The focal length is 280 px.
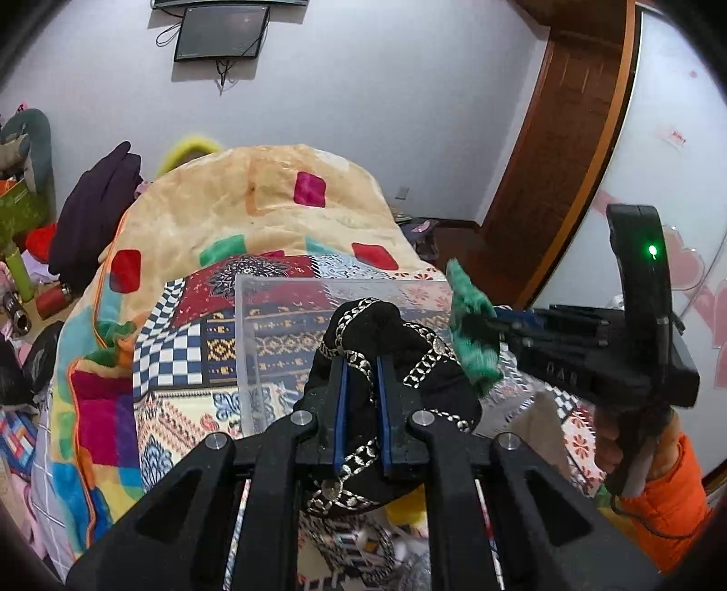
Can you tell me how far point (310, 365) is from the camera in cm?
26.1

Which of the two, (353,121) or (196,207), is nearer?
(196,207)

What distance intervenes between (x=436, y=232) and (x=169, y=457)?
6.970 ft

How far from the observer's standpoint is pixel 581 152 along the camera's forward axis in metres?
1.265

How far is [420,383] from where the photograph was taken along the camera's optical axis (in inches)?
5.06

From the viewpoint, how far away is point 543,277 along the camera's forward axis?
117.5 centimetres

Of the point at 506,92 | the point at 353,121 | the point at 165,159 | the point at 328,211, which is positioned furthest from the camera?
the point at 506,92

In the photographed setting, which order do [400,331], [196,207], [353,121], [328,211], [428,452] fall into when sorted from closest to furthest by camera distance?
[428,452]
[400,331]
[196,207]
[328,211]
[353,121]

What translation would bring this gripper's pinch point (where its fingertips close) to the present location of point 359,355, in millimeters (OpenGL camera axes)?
(-2, 7, 8)

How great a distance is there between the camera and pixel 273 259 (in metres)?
0.408

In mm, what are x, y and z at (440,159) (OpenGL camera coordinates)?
(533, 932, -1734)

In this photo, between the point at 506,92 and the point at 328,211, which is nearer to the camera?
the point at 328,211

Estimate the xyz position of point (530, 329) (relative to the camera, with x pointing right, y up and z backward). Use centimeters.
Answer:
(10.7, -2.3, -15.7)

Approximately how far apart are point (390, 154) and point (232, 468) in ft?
5.815

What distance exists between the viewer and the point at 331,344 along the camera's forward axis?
0.132m

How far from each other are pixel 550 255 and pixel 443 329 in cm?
111.9

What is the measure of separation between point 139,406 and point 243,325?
14.2 cm

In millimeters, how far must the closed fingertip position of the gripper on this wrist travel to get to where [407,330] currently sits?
31

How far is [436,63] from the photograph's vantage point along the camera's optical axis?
120.8 cm

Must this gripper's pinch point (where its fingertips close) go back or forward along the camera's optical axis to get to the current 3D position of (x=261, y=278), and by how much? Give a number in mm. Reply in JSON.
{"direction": "forward", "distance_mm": 94}

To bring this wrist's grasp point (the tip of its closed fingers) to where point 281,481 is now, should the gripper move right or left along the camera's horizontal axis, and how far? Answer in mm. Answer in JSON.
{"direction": "left", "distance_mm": 19}

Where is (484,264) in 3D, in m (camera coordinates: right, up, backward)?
(0.880, 0.214, -1.913)

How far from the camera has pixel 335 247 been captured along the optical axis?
56.7 cm

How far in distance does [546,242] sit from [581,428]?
1801mm

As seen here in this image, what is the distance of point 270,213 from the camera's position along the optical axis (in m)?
0.568

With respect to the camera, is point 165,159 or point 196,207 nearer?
point 196,207

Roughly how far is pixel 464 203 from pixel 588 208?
126.4cm
